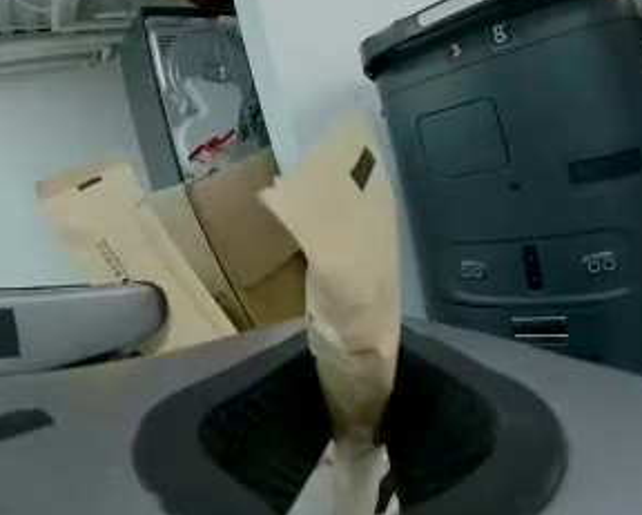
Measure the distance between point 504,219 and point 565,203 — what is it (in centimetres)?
10.6

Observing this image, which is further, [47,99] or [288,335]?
[47,99]

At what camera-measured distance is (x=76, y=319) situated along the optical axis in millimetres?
137

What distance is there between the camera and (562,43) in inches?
13.63

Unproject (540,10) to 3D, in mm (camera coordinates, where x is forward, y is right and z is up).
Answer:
(340, 328, 346)

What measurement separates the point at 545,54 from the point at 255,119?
1430mm

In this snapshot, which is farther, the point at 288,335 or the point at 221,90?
the point at 221,90

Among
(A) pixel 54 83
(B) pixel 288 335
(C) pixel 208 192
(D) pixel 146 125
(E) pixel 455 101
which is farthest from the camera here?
(A) pixel 54 83

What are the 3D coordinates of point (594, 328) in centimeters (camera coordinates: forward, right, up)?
(50.7, 46.8, -15.9)

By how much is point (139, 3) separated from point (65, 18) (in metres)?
0.625

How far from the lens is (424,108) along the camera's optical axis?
54.1 cm

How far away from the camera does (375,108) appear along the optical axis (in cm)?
86.7

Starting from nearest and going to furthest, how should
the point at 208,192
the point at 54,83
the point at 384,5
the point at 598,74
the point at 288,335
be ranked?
1. the point at 288,335
2. the point at 598,74
3. the point at 208,192
4. the point at 384,5
5. the point at 54,83

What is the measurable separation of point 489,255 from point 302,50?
61.3 cm

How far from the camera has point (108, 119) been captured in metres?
2.847

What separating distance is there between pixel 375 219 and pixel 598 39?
1.739 feet

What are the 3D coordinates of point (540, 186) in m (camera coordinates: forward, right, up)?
(0.466, 0.350, 0.096)

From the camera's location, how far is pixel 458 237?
0.614 m

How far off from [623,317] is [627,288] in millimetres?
58

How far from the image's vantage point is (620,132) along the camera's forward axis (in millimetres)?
358

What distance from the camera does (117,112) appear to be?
2.886 m

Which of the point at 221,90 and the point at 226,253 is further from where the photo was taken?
the point at 221,90

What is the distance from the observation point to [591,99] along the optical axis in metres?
0.361
